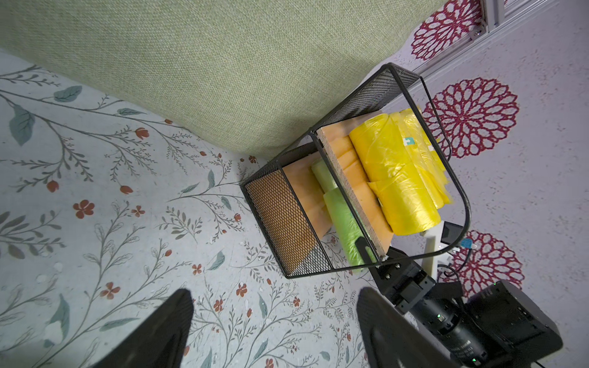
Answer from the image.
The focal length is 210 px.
- Would packing the yellow roll at column 397, row 185 away shrink the tally of items left of the gripper in the camera's view?
= no
- Suppose the yellow roll at column 397, row 185 and a cup placed at the exact middle of the image trade positions. Which way does the cup travel, left or right?
= right
